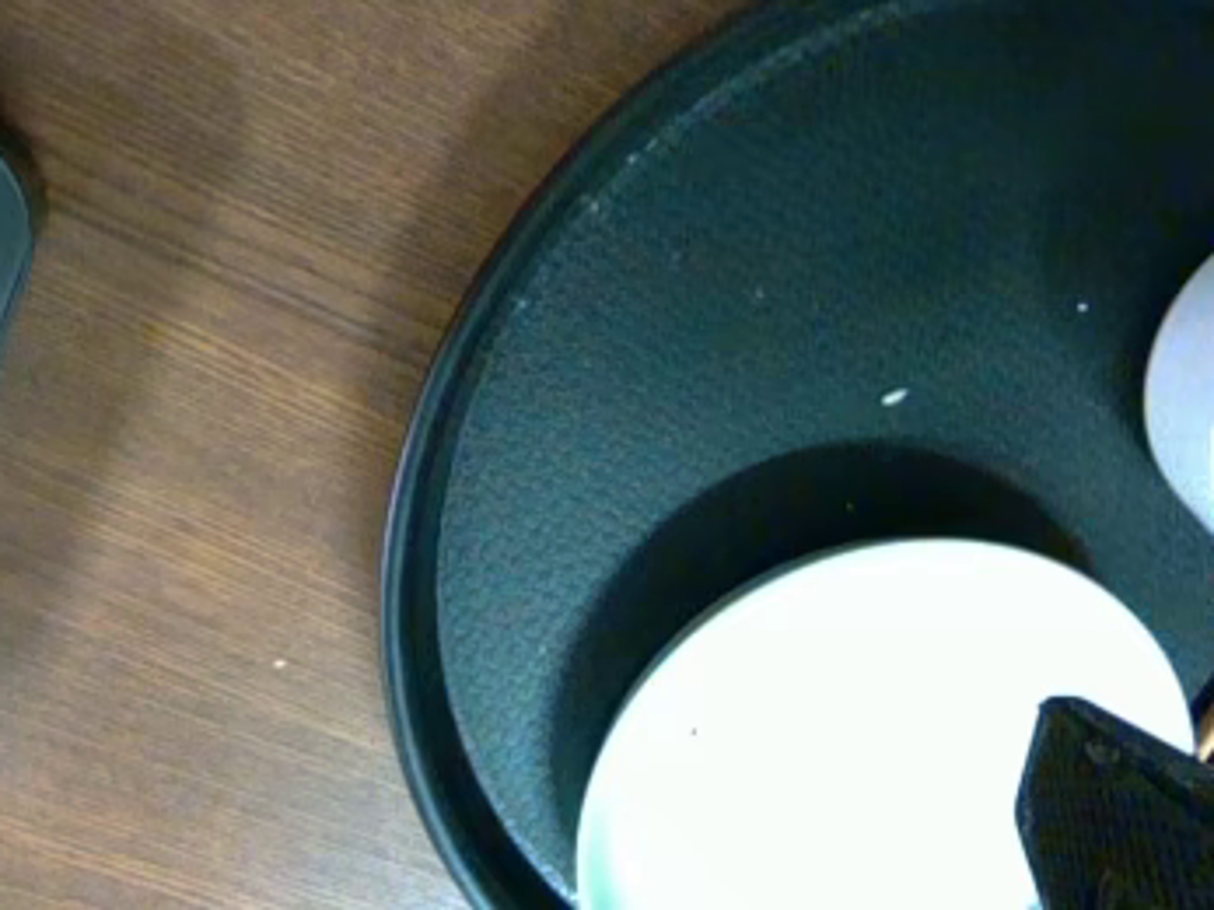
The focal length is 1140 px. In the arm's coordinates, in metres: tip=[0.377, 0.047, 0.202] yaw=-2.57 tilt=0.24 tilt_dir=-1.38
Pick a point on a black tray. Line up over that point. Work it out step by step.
Black tray: at (904, 201)
Going straight down, the gripper lands at: (409, 306)
Gap right in the image ≈ 0.134 m
Gap up in the image ≈ 0.028 m
Image right, in the arm's axes = (cos(yaw), sin(yaw)) = (cos(-2.57), sin(-2.57)) = (-0.841, -0.541)
Image up, in the arm's axes = (-sin(yaw), cos(yaw)) = (0.541, -0.841)
Move = gap right × image right + gap up × image up = 0.134 × (-0.841, -0.541) + 0.028 × (0.541, -0.841) = (-0.098, -0.096) m
New position = tip + move = (0.377, 0.047) + (-0.098, -0.096) = (0.279, -0.049) m
Length of the move = √((-0.098)² + (-0.096)²) = 0.137 m
Lined up to begin with (within 0.02 m)? 0.137 ≥ 0.02, so no
